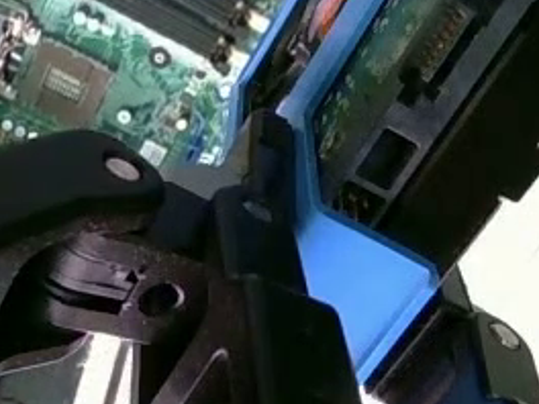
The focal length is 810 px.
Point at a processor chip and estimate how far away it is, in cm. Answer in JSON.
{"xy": [66, 84], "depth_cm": 43.1}
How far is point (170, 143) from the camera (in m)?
0.449
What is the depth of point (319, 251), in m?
0.134
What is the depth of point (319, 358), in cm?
9.0
